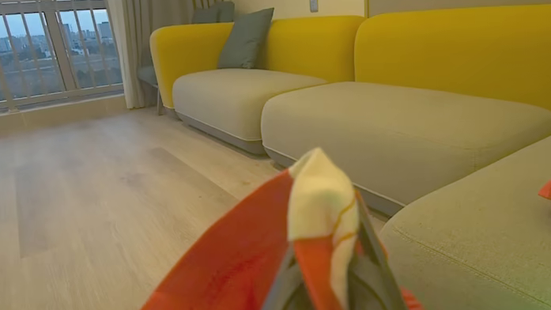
### which one is more distant the point at (458, 1) or the point at (46, 306)
[A] the point at (458, 1)
[B] the point at (46, 306)
A

### From where this photo was taken, how far away is the point at (167, 14)?
[A] 6.3 m
[B] 3.9 m
[C] 10.2 m
[D] 16.7 m
B

### Depth estimate for the point at (217, 66), please.
[A] 6.2 m
[B] 3.2 m
B

